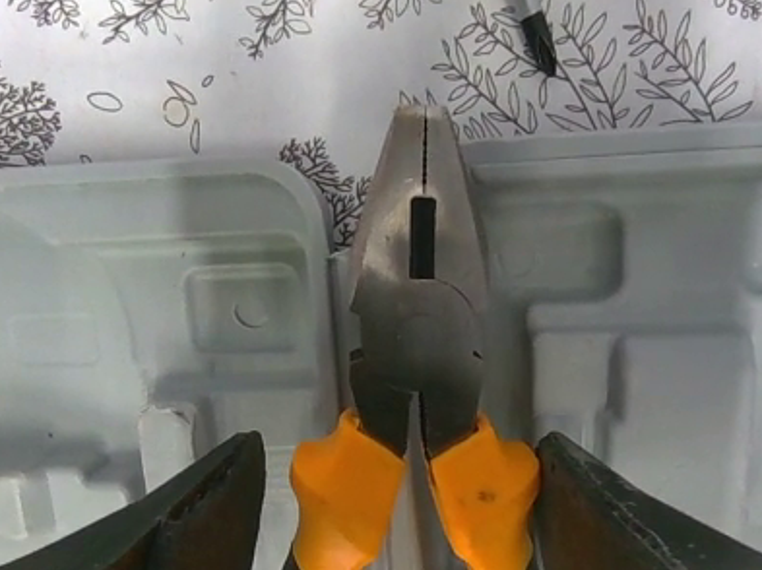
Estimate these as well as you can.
Hit the open grey case at (64, 349) sideways toward the farthest side edge of the frame. Which way is that, right or left?
1. left
2. right

2

Rotate the picture 90 degrees clockwise: which edge, bottom or top, is the open grey case at (64, 349) now closer to?
1. bottom
2. top

2

